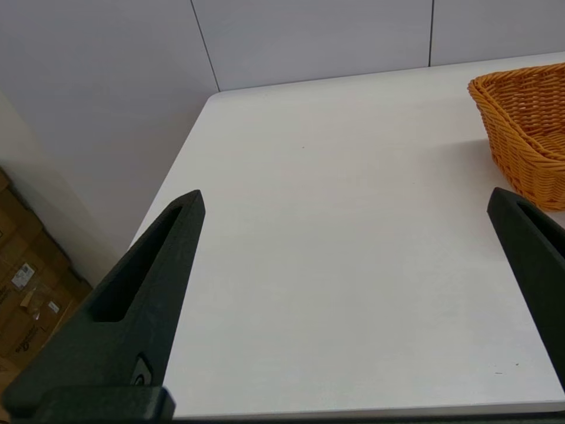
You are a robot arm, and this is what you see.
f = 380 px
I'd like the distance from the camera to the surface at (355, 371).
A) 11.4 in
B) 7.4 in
A) 11.4 in
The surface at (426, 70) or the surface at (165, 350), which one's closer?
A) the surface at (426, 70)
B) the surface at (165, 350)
B) the surface at (165, 350)
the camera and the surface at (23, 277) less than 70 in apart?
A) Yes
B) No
A) Yes
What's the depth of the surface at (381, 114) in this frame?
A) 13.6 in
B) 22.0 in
B) 22.0 in
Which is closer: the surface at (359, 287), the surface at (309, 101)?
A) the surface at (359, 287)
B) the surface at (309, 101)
A) the surface at (359, 287)
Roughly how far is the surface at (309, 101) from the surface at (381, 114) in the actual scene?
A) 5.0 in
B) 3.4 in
A) 5.0 in
